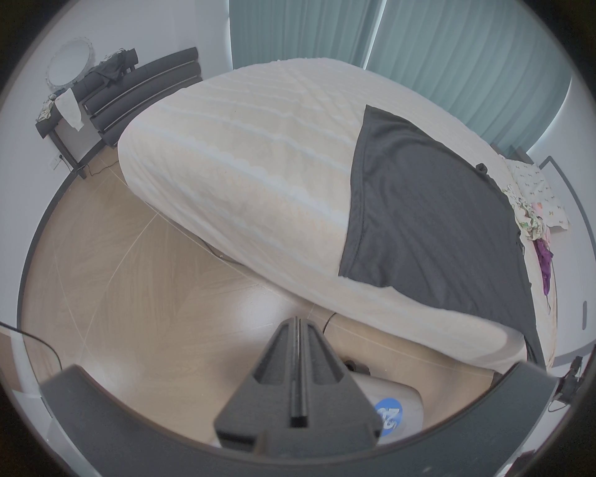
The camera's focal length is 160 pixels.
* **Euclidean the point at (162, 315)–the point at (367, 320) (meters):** 0.656
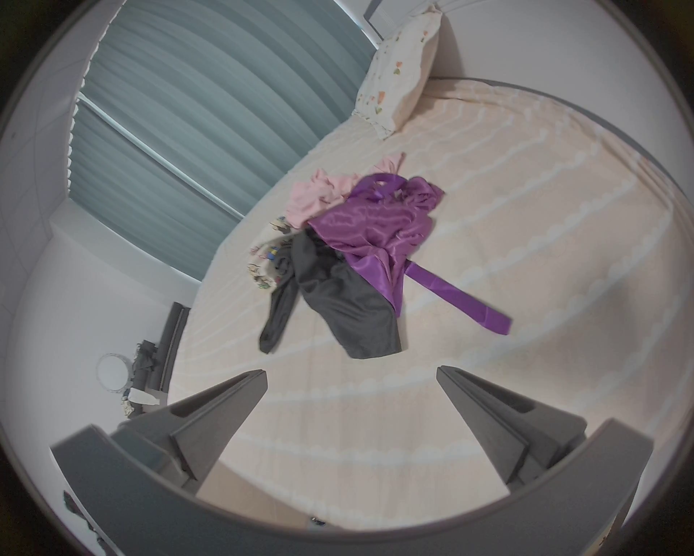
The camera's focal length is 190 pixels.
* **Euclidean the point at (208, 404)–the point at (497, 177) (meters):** 0.360
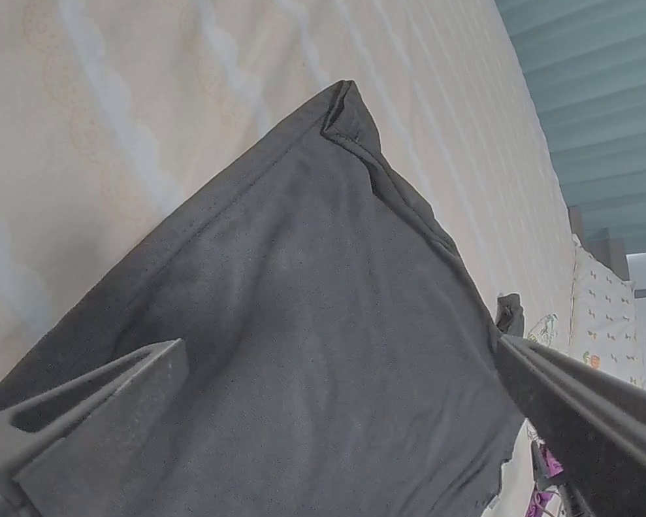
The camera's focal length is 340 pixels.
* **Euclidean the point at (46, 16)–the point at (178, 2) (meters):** 0.075
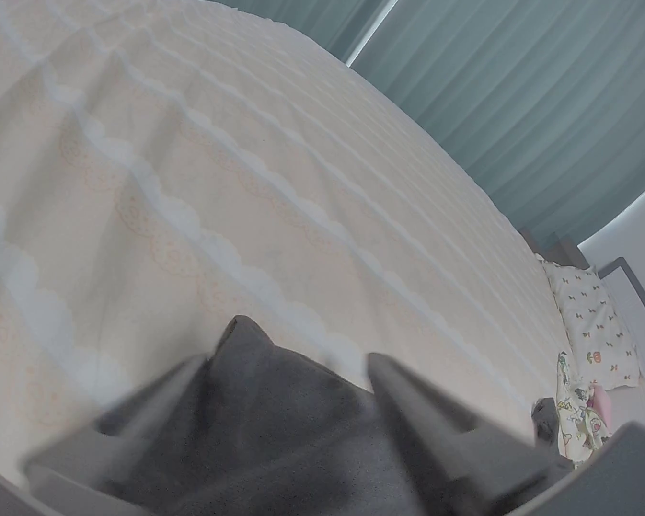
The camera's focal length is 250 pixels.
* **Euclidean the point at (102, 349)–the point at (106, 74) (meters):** 0.202
